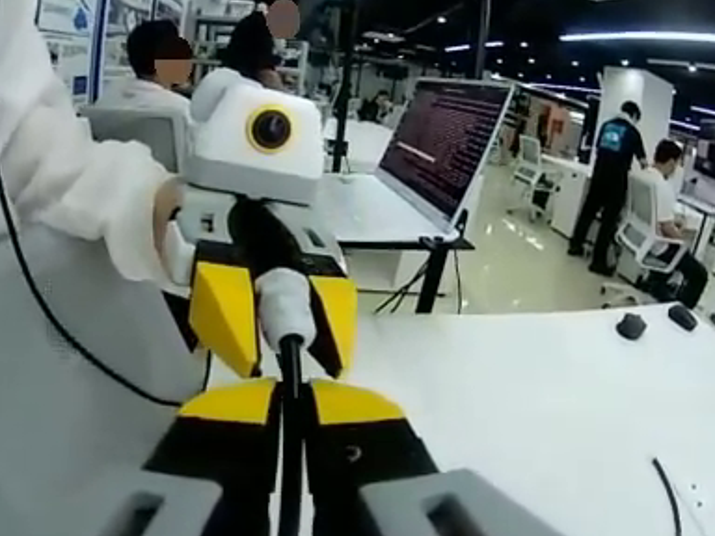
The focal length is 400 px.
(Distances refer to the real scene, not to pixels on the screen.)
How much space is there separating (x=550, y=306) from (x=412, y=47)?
3506 mm

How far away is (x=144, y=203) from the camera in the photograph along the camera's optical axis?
0.252m

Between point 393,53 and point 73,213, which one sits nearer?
point 73,213

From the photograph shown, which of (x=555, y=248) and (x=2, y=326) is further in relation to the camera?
(x=555, y=248)

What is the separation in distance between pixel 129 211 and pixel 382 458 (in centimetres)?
25.7

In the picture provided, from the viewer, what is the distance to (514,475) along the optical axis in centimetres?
37.3

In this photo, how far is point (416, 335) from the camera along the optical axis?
60.3 cm

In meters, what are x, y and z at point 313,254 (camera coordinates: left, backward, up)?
(0.020, -0.183, 0.006)

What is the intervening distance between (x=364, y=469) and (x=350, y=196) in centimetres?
66.3

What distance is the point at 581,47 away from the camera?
4428 mm

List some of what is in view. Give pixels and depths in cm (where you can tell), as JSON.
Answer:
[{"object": "gland", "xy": [282, 304], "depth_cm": 14.1}, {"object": "cable", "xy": [289, 367]}]

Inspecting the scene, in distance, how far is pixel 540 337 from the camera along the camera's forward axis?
2.111 ft

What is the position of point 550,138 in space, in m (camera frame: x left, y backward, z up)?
(-2.857, -4.991, 1.730)

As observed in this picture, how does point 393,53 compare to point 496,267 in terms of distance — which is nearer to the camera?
point 496,267

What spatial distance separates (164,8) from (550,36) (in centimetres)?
500.2

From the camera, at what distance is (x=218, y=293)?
142mm

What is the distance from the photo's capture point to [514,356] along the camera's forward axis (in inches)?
22.98

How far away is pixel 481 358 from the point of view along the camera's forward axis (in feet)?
1.878
